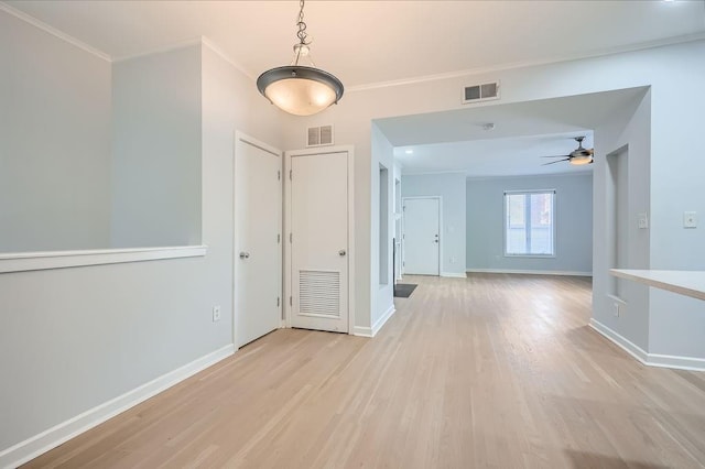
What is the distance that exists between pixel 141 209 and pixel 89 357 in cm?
138

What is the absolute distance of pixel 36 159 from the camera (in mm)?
2414

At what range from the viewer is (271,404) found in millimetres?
2061

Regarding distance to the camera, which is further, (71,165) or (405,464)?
(71,165)

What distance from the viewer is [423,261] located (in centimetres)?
813

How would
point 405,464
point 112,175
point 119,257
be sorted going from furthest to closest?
point 112,175, point 119,257, point 405,464

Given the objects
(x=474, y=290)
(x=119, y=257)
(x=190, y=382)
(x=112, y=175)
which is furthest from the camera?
(x=474, y=290)

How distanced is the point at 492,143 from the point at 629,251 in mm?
2944

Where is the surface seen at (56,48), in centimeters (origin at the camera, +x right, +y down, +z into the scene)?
(-239, -150, 253)

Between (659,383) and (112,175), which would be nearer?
(659,383)

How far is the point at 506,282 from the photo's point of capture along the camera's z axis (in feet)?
23.2

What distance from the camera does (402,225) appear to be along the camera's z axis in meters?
8.22

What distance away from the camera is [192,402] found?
6.86ft

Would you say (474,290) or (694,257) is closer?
(694,257)

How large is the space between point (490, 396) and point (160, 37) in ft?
12.4

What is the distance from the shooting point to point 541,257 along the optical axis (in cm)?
832

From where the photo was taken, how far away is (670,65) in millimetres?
2617

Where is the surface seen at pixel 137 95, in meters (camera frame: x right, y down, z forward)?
(-1.95, -1.26, 2.84)

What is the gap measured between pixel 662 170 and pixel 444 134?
2.09 metres

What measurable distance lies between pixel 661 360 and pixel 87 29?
5405 mm

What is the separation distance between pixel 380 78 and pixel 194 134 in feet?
6.25

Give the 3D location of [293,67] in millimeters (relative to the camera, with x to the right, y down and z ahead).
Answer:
(-316, -894, 1680)

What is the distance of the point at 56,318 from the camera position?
1.70 metres
